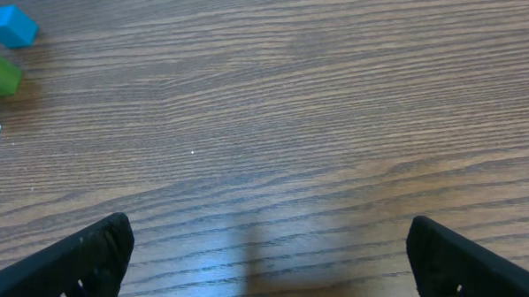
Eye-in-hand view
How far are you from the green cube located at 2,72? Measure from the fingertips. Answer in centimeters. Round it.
approximately 29 cm

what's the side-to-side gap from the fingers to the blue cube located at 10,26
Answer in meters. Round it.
0.25 m to the left

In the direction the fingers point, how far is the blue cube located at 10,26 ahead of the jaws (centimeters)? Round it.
approximately 21 cm

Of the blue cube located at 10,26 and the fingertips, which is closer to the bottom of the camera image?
the fingertips

